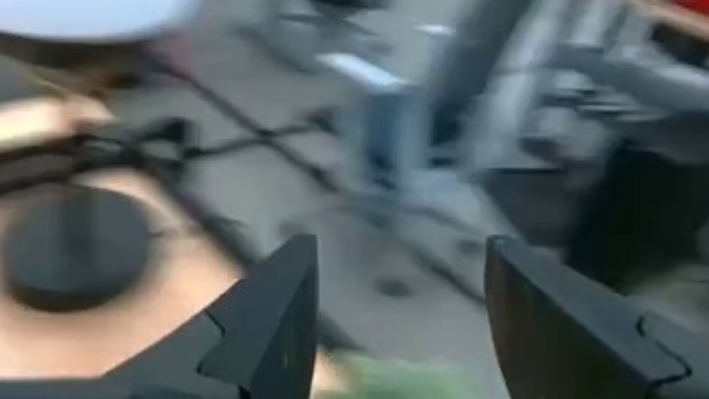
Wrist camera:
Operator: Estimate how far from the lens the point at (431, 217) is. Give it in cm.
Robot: Seen from the camera, the point at (431, 217) lies at a depth of 209.4 centimetres.
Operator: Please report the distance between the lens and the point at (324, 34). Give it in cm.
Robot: The distance from the camera to the point at (324, 34) is 333.0 centimetres.
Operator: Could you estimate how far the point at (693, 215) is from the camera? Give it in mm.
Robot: The point at (693, 215) is at a depth of 1947 millimetres.
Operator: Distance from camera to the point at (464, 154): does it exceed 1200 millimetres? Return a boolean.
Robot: True
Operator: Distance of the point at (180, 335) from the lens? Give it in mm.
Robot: From where the picture was taken, the point at (180, 335) is about 68 millimetres away.
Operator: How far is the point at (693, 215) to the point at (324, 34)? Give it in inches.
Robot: distance from the point at (693, 215) to the point at (324, 34) is roughly 83.6 inches
